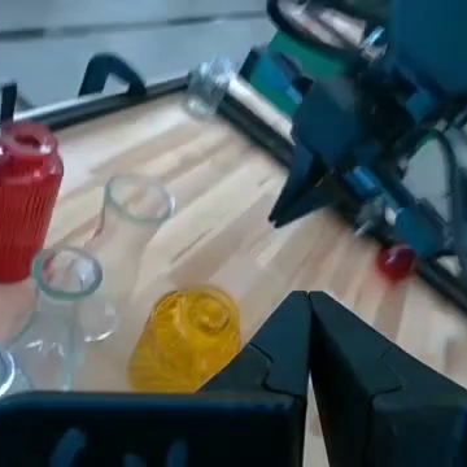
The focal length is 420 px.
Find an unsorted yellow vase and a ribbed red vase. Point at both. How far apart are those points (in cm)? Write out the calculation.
Unsorted yellow vase: pixel (188, 344), depth ~ 28.6 cm
Ribbed red vase: pixel (21, 164), depth ~ 27.0 cm
Gap in the image plane ~ 16.0 cm
Depth gap = 28.6 - 27.0 = 1.6 cm
Distance = sqrt(gap in the image plane**2 + depth gap**2) = sqrt(16.0**2 + 1.6**2) = 16.1 cm
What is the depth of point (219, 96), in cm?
75.3
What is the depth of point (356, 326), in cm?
8.3
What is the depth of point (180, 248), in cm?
52.3
